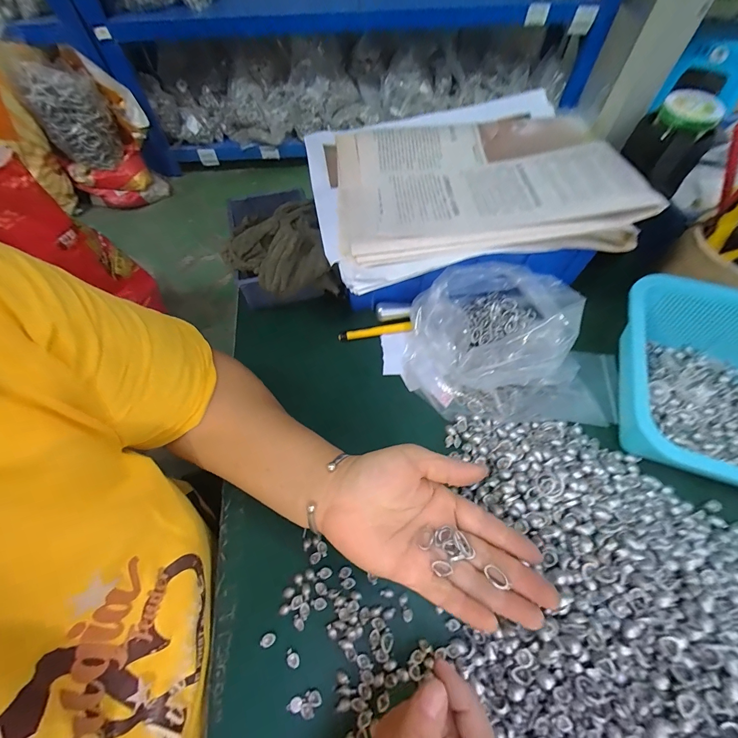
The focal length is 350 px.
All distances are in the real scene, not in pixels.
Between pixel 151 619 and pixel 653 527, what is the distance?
358mm

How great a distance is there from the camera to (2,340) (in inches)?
5.57

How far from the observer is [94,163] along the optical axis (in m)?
1.996

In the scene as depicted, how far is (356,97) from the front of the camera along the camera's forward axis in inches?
65.14

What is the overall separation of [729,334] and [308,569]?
477 mm

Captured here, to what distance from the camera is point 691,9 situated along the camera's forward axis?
295 millimetres

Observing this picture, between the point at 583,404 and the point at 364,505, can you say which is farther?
the point at 583,404

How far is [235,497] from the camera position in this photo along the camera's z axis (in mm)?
318

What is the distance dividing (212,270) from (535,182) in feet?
5.121

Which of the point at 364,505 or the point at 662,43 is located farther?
the point at 662,43

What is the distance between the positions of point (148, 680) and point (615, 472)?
14.67 inches

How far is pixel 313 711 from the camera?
245 millimetres

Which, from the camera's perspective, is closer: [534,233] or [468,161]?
[534,233]

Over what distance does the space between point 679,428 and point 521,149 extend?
13.06 inches

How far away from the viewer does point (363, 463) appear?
0.252m

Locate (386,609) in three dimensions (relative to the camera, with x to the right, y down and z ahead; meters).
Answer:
(0.013, 0.188, 0.274)

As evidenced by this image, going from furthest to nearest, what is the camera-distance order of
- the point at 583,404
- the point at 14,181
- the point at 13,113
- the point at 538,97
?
the point at 13,113 → the point at 14,181 → the point at 538,97 → the point at 583,404

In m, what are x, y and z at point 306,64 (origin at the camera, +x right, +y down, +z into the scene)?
(-0.308, -1.503, 1.725)

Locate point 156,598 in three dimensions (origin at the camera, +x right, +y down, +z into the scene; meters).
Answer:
(-0.128, 0.138, 0.211)

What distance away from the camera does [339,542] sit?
237 mm

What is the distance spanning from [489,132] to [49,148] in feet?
8.624

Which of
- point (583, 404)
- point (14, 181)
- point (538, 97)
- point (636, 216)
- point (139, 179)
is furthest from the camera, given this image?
point (139, 179)

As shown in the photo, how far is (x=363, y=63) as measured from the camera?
1.670 m
